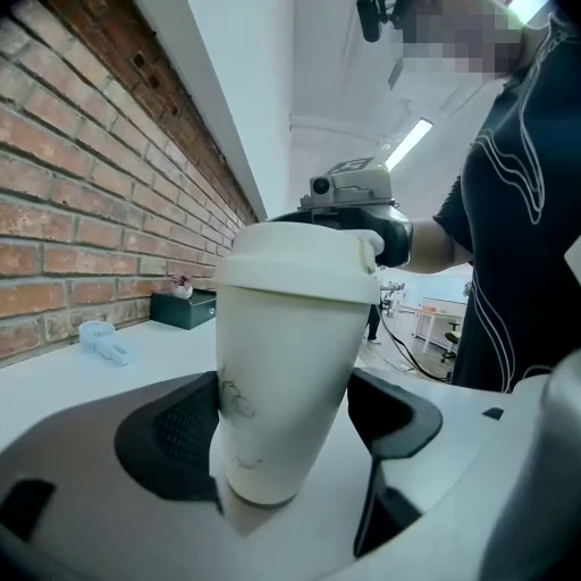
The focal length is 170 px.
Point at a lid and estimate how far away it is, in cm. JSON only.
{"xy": [277, 257], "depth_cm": 5.5}
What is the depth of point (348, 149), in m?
1.952
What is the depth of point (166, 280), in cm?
48.4
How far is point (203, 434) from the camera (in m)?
0.062
